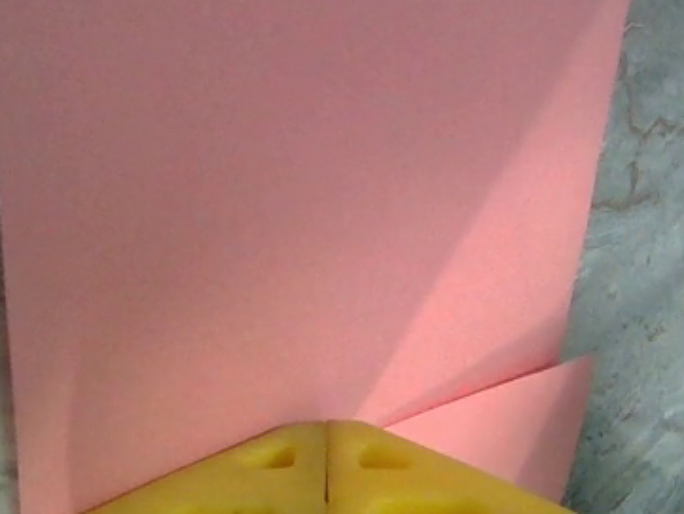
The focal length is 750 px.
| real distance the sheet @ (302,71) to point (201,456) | 4 centimetres |
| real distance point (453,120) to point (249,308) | 4 centimetres |
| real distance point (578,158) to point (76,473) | 10 centimetres |
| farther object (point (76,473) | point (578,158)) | Point (578,158) |
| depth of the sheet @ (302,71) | 8 centimetres |
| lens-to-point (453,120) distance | 10 centimetres |
